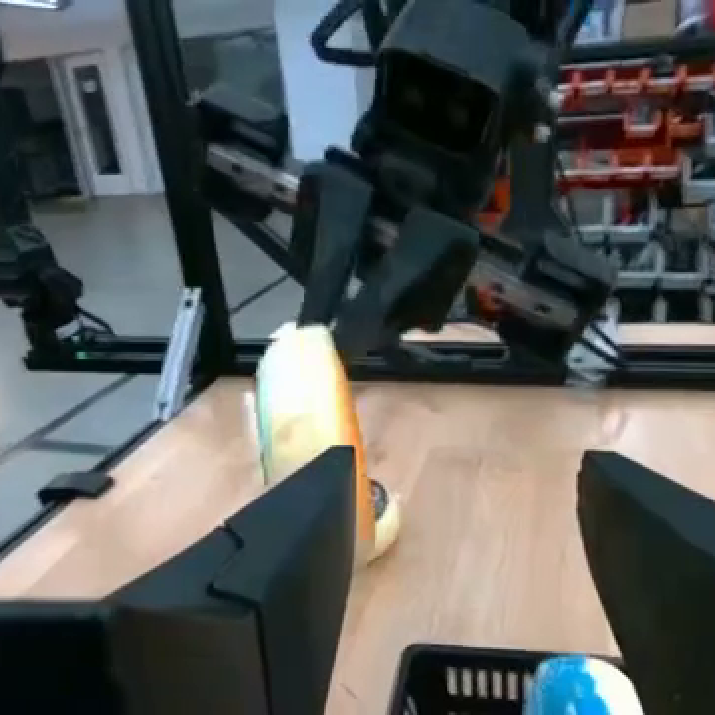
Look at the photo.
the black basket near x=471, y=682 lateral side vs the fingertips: Right
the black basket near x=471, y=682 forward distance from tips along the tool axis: 0.125 metres
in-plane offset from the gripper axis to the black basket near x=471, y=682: 0.021 metres to the right, then 0.183 metres down
